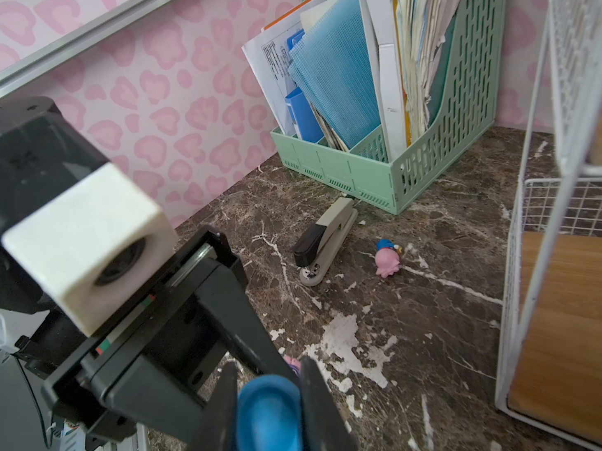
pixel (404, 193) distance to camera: 44.5 cm
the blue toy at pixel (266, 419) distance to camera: 8.8 cm
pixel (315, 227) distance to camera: 41.6 cm
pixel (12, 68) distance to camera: 39.8 cm
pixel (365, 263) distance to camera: 41.3 cm
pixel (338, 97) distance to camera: 44.9 cm
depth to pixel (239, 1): 59.2 cm
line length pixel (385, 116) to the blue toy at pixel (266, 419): 46.3 cm
